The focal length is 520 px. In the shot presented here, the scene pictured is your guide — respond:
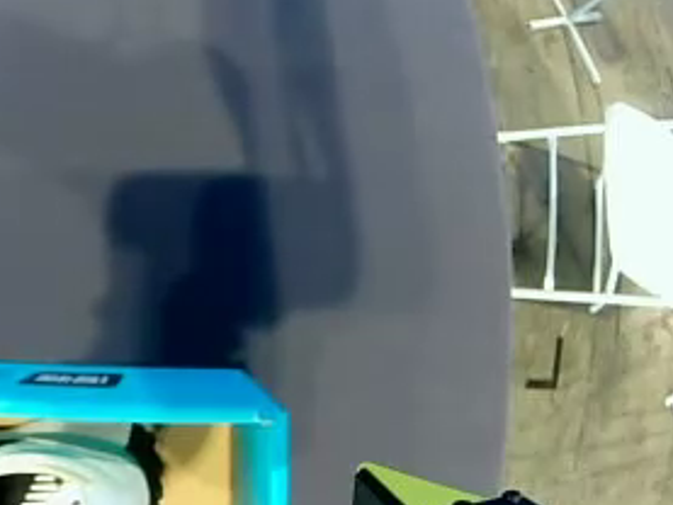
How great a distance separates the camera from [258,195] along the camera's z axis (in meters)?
0.375

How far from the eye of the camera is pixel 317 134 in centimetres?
39.6

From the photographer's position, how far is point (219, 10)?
385 mm

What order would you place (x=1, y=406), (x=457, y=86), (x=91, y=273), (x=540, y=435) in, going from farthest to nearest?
(x=540, y=435) > (x=457, y=86) > (x=91, y=273) > (x=1, y=406)

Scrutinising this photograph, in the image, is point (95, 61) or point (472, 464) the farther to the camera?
point (472, 464)

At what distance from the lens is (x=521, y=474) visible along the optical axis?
1.337m

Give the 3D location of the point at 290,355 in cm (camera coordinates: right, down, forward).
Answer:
(-3.2, 7.5, 37.0)

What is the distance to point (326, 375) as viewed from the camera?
1.236ft

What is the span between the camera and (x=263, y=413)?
21.9cm

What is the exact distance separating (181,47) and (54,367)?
0.265m

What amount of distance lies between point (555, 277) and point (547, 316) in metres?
0.113

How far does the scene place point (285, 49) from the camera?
397 millimetres

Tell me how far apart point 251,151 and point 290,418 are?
0.658 feet

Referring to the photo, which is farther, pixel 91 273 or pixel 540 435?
pixel 540 435

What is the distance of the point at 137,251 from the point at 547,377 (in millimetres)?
1355

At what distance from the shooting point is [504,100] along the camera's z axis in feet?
4.690

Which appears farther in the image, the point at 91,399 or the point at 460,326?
the point at 460,326

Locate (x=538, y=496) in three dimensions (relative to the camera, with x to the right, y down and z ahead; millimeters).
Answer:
(662, 694, 1353)

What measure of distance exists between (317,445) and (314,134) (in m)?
0.236

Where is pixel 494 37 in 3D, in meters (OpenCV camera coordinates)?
(0.531, -0.648, 1.457)

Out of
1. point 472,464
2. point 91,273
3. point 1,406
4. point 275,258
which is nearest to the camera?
point 1,406

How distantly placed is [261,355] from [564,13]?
179.2 cm

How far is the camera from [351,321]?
38.7cm
